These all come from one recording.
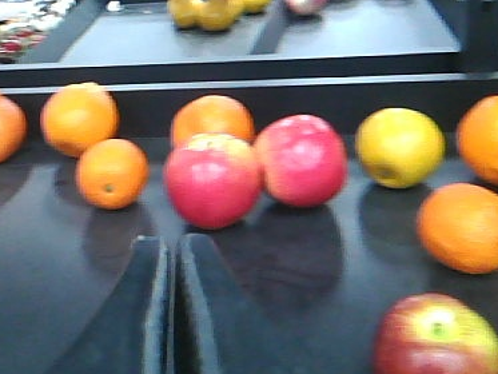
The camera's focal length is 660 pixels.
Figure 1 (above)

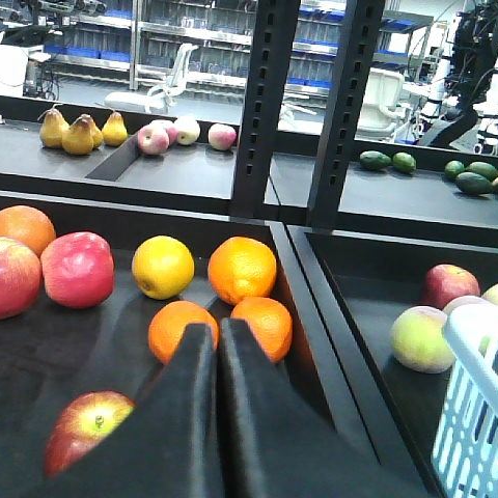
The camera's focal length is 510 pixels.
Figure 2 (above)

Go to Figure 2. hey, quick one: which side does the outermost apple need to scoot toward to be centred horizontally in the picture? right
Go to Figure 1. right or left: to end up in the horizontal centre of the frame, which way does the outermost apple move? left
